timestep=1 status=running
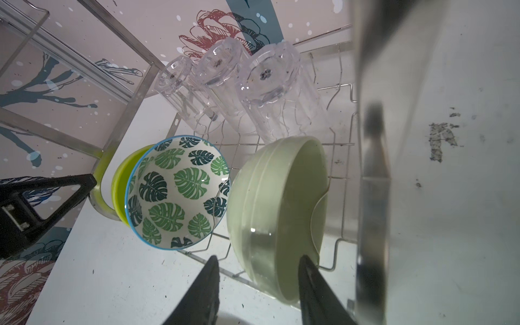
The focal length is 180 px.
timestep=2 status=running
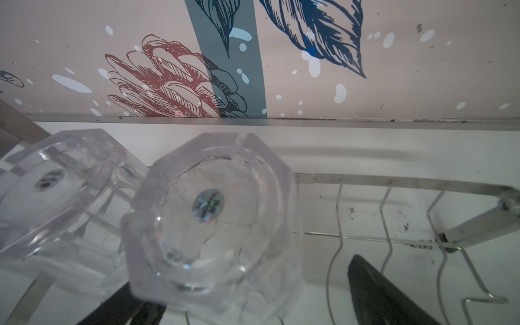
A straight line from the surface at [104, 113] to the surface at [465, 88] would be 619 mm long.
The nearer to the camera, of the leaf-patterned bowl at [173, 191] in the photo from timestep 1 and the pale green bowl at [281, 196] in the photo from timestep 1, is the pale green bowl.
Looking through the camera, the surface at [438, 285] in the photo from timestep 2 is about 155 mm away.
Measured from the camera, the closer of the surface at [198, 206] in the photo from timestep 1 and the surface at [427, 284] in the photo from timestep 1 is the surface at [427, 284] in the photo from timestep 1.
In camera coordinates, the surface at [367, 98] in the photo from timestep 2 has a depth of 269 mm.
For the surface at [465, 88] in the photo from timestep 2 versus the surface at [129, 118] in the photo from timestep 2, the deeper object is the surface at [129, 118] in the photo from timestep 2.
